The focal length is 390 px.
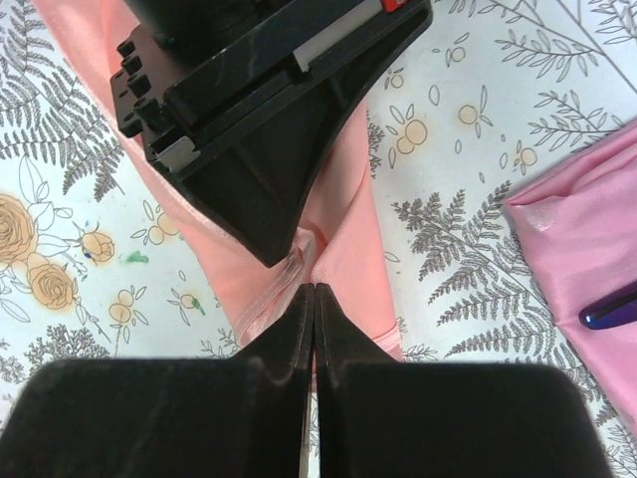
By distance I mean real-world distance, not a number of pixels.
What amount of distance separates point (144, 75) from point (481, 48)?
0.141 m

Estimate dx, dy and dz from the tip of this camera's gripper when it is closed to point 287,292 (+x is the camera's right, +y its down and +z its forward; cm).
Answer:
(-1.3, 0.2, 2.4)

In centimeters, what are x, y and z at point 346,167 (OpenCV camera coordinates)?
(1.2, -3.2, 16.4)

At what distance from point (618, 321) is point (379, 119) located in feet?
0.480

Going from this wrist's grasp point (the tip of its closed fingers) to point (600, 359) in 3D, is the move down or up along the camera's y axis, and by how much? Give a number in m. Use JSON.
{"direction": "down", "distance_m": 0.037}

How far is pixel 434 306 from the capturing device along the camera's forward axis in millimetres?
197

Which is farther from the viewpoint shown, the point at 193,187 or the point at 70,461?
the point at 193,187

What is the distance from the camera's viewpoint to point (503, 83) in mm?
172

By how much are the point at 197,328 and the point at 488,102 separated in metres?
0.185

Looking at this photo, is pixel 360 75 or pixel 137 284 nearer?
pixel 360 75

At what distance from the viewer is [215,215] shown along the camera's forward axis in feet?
0.457

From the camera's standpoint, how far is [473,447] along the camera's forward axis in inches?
1.15

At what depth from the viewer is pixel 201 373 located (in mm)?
33

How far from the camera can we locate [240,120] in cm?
11.2

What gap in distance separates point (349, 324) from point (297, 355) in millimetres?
23

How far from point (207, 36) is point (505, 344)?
0.617 feet

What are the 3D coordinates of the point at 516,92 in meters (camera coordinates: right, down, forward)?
(0.088, -0.067, 0.173)

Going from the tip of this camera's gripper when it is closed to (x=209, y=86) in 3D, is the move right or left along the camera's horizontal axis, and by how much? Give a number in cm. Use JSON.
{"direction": "left", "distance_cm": 2.6}

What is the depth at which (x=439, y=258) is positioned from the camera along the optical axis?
0.192 metres

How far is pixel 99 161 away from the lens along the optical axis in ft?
0.662

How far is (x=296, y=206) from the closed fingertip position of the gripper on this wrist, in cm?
3.9

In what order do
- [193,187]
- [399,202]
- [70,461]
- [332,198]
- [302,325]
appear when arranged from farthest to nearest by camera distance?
[399,202] > [332,198] > [193,187] > [302,325] > [70,461]

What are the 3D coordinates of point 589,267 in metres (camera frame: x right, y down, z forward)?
(0.123, 0.011, 0.175)

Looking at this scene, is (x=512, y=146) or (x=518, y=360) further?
(x=518, y=360)

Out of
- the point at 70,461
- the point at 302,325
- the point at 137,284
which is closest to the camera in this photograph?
the point at 70,461

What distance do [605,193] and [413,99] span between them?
0.089 m

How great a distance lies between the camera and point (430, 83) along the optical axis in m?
0.176
